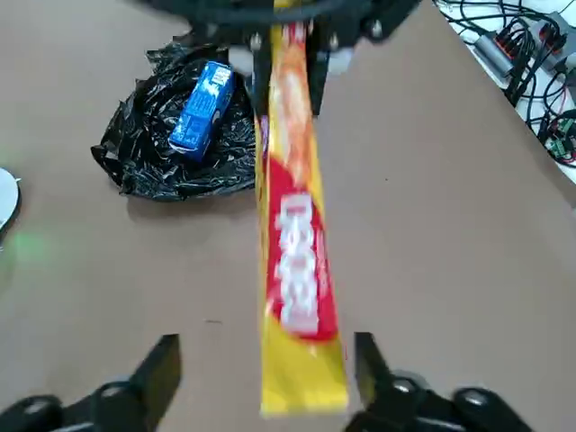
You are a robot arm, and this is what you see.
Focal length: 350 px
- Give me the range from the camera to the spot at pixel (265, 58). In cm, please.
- The spot at pixel (265, 58) sits about 18.6 cm away.
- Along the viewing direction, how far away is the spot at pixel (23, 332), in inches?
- I'd say 23.2 in.
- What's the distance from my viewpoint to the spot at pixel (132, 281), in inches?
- Estimated at 23.9 in.
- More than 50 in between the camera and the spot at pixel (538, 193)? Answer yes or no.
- No.
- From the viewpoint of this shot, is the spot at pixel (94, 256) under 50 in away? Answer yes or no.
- Yes.
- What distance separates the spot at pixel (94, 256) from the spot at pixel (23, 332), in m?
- The distance is about 0.166 m.
